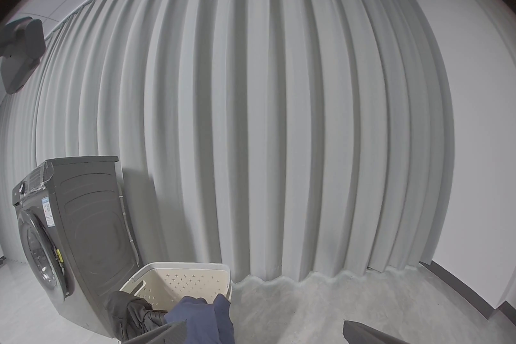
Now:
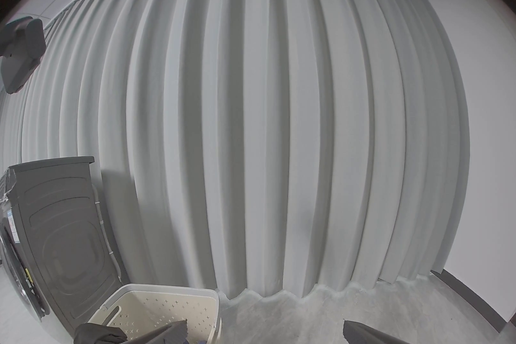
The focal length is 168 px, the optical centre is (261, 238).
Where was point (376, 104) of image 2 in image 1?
[362, 112]
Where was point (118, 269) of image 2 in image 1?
[136, 256]
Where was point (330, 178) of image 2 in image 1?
[321, 177]
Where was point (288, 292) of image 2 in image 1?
[287, 277]
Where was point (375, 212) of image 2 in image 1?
[362, 206]
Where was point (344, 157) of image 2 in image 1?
[333, 159]
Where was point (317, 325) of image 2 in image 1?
[311, 304]
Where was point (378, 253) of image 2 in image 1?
[366, 243]
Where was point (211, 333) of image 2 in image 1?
[225, 291]
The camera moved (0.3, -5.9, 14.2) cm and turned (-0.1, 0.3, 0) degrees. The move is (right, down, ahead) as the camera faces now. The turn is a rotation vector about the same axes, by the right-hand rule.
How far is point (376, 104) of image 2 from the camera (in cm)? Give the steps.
Same point in image 1: (362, 112)
Lens distortion: too large to triangulate
Depth by eye ~ 58.7 cm
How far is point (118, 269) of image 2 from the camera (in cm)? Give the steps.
Same point in image 1: (136, 256)
Lens distortion: too large to triangulate
Depth by eye ~ 68.9 cm
